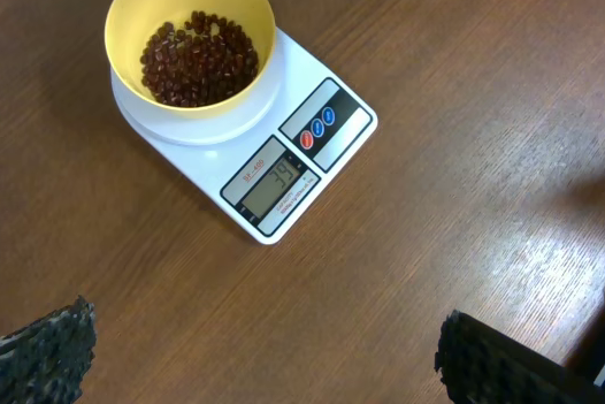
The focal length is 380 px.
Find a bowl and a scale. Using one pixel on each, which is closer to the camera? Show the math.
Bowl: pixel (143, 7), depth ≈ 28.3 cm
Scale: pixel (263, 154), depth ≈ 31.1 cm
Compare the depths: 28.3 < 31.1
Closer: bowl
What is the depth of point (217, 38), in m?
0.304
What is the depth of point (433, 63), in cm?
36.0
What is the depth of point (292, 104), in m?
0.320
